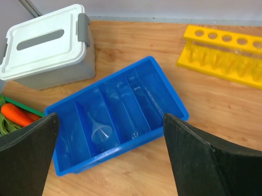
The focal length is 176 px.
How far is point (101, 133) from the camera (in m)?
0.488
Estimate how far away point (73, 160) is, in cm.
51.2
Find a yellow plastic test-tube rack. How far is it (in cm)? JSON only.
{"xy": [230, 57], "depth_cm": 43.3}
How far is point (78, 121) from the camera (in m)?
0.557
